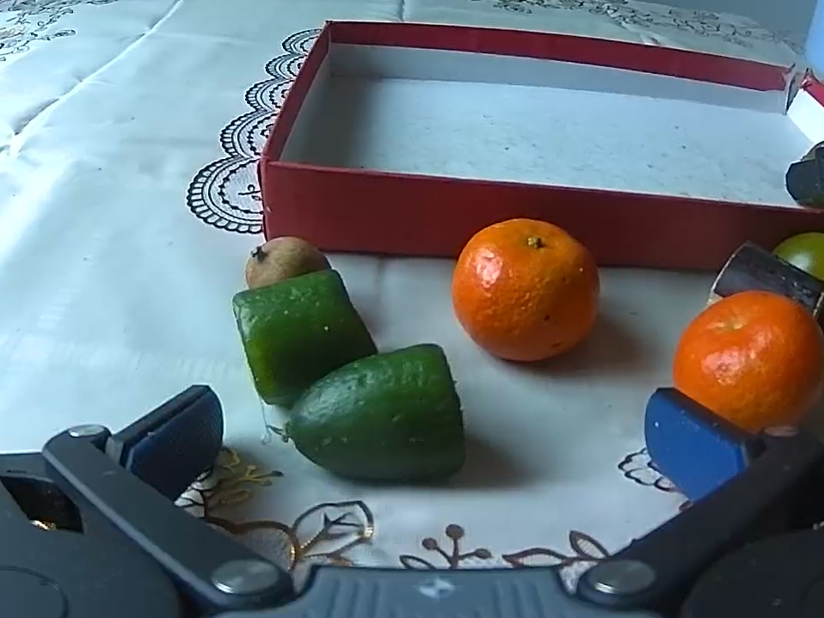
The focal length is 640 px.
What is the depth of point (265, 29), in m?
0.46
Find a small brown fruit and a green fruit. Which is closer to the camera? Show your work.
Small brown fruit: at (283, 256), depth ≈ 18.8 cm
Green fruit: at (384, 415), depth ≈ 13.7 cm
Comparison: 13.7 < 18.8
Closer to the camera: green fruit
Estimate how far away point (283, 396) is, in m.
0.15
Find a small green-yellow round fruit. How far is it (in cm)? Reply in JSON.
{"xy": [814, 253], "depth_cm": 20.3}
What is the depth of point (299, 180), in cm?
21.0
